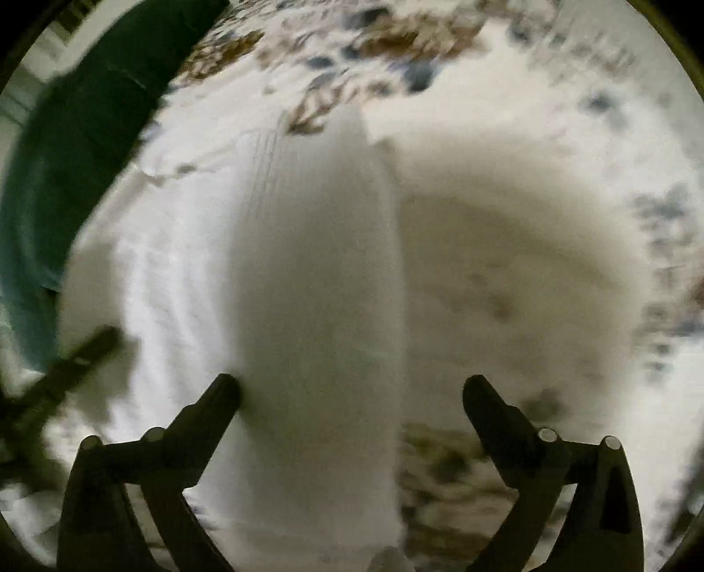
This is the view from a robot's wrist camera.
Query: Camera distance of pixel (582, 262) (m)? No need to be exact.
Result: 0.06 m.
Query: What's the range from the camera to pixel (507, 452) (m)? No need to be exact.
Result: 0.06 m.
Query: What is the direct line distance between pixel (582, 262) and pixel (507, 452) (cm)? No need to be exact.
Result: 6 cm.
